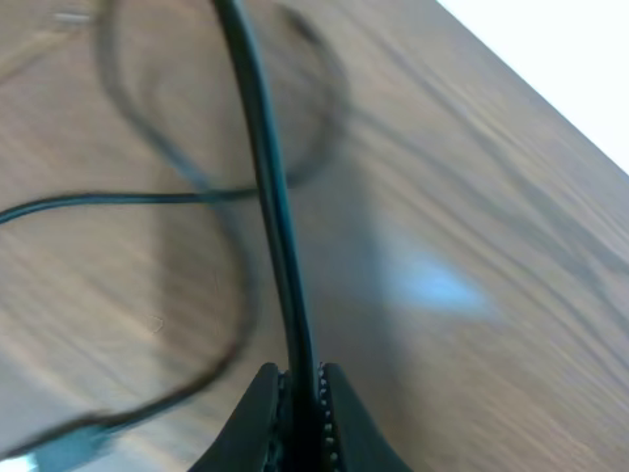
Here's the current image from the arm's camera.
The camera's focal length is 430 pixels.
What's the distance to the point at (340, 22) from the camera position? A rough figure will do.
29 cm.
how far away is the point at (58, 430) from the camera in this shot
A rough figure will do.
About 17 cm from the camera.
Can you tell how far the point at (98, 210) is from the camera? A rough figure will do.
About 20 cm.
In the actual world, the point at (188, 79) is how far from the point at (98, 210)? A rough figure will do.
Just about 9 cm.
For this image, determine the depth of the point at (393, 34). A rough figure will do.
31 cm from the camera.
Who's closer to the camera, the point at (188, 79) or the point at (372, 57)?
That's the point at (188, 79).
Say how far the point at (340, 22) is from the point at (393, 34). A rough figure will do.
Somewhere around 4 cm.
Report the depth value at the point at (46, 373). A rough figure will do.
I'd say 18 cm.
